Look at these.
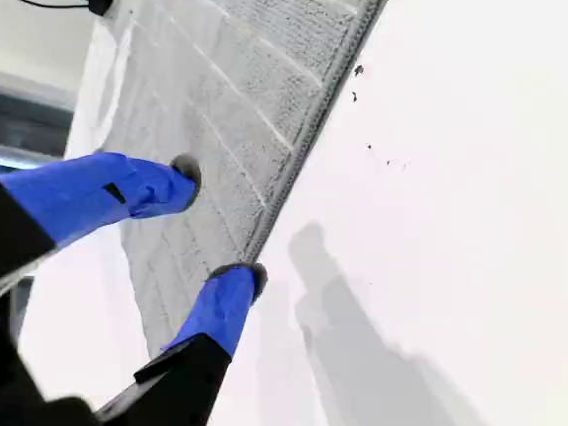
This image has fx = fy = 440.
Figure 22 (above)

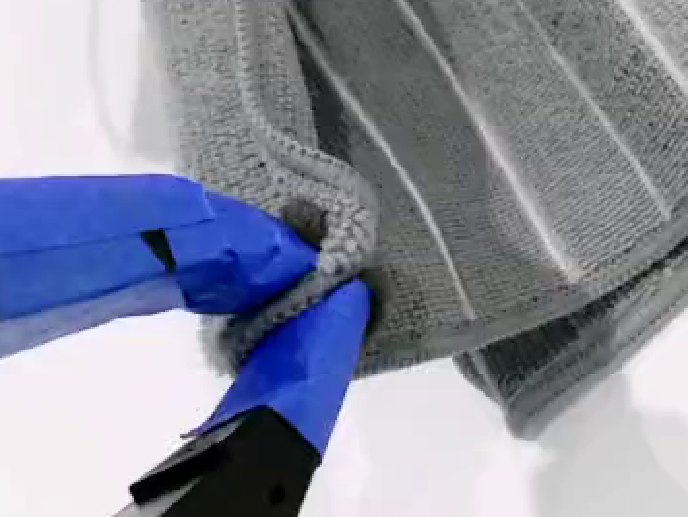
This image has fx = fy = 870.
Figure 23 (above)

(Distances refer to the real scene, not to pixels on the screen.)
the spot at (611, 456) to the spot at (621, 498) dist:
0.009 m
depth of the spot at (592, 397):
0.190 m
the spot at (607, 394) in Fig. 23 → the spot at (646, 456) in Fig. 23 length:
0.015 m
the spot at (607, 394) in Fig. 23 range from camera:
0.188 m
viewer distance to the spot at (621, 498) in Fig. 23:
0.189 m
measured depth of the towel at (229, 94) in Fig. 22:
0.199 m
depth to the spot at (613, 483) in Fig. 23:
0.190 m
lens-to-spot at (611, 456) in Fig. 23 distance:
0.190 m
